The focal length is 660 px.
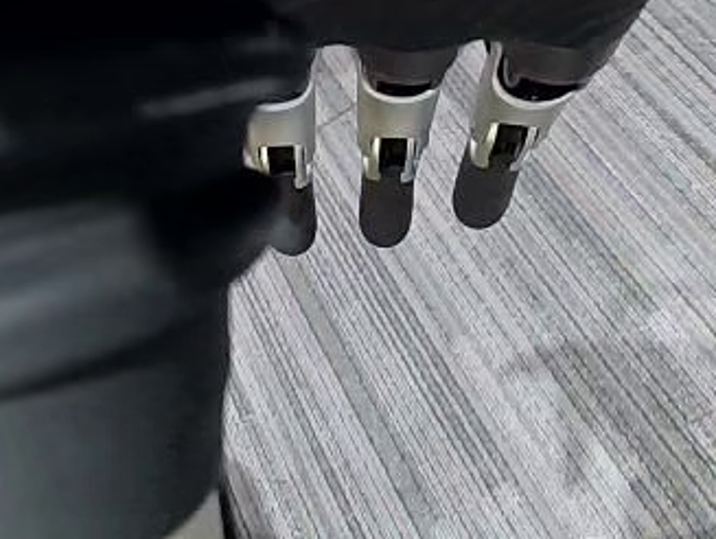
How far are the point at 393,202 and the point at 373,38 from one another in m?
0.101

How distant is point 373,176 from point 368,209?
17 mm

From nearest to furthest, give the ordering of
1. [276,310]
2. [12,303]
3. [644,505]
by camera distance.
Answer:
[12,303], [644,505], [276,310]

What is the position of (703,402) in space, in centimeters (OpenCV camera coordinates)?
(27.4, 10.6, 53.1)

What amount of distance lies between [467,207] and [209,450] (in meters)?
0.127

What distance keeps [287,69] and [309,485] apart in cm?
59.0

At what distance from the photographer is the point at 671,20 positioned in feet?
2.112

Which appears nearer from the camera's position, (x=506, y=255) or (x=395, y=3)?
(x=395, y=3)

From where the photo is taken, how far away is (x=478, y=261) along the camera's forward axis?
62.4 centimetres

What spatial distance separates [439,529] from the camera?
0.560 metres

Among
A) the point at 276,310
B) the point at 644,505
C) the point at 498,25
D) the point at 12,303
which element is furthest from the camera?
the point at 276,310

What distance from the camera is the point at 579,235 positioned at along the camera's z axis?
0.602m

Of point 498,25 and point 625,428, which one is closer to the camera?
point 498,25

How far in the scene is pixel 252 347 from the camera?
670 mm

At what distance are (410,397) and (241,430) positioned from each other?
0.173 m

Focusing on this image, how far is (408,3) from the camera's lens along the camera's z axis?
69 millimetres

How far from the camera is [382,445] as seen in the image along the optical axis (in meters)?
0.597

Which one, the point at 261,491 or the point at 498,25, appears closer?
the point at 498,25

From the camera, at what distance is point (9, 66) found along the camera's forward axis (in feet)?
0.138

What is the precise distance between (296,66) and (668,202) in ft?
1.965

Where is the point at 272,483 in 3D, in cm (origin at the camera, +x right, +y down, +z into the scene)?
(-8.2, 20.2, 61.7)

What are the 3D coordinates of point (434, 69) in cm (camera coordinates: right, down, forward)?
(1.4, -3.7, 12.3)

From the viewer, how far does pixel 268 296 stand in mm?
684
